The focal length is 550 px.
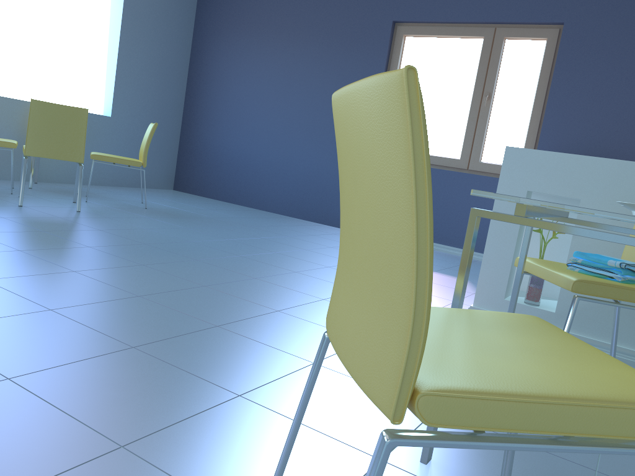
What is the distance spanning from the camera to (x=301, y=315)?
2.14 meters

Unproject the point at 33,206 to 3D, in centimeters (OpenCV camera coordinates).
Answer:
(-191, -21, 370)

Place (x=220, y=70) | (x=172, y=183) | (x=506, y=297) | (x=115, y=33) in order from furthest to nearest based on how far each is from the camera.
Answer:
(x=172, y=183)
(x=220, y=70)
(x=115, y=33)
(x=506, y=297)

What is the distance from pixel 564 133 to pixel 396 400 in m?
4.29

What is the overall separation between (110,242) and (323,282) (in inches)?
45.8

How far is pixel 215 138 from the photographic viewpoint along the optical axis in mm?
6171

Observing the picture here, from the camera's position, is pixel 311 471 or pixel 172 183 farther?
pixel 172 183

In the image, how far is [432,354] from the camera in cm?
71

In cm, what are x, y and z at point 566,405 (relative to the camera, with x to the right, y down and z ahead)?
(28, 19, 62)

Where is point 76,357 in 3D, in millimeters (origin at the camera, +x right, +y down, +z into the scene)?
(-621, 309, 1417)

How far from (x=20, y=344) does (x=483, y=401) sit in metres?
1.28

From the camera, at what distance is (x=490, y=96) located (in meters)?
4.65

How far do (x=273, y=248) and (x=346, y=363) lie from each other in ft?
9.53

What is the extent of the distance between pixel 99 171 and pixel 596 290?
16.8 feet

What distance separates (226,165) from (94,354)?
15.7 ft

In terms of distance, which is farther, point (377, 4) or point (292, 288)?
point (377, 4)

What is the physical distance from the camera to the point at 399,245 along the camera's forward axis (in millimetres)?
593

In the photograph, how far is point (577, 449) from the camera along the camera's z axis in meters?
0.63

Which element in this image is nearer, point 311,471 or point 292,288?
point 311,471

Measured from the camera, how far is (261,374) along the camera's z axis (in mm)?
1509

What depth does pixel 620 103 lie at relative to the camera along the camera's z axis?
4119mm

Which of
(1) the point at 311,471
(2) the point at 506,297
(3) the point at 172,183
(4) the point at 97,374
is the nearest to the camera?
(1) the point at 311,471

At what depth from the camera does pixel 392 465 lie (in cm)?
115
